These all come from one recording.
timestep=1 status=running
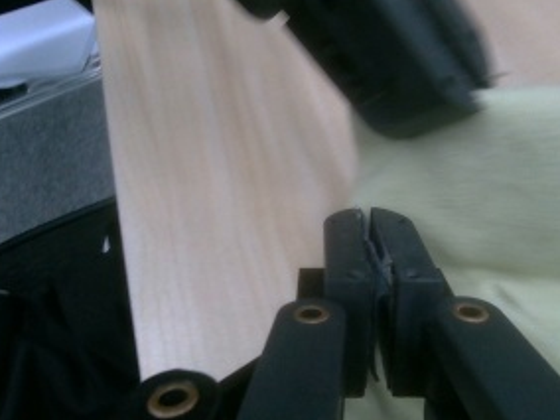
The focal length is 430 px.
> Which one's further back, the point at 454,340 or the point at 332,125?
the point at 332,125
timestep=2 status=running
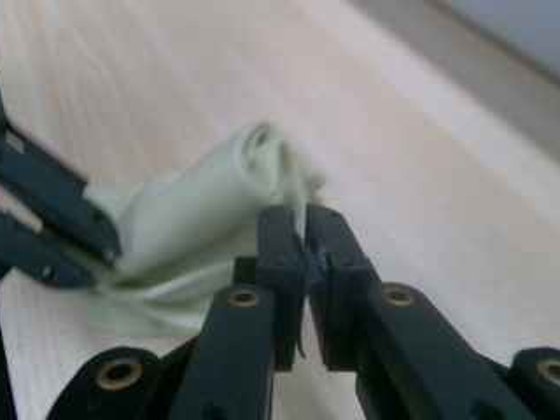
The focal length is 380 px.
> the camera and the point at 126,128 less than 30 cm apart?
yes
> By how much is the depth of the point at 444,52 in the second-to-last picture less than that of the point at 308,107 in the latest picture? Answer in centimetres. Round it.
9 cm
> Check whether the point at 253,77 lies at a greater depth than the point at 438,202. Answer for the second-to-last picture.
yes
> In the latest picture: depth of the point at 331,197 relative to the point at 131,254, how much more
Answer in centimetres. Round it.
4 cm
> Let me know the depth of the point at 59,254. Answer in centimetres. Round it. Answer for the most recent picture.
9 cm
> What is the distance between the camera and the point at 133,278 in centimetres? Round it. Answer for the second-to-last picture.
14 cm
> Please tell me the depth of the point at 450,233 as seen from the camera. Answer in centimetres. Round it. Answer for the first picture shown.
9 cm
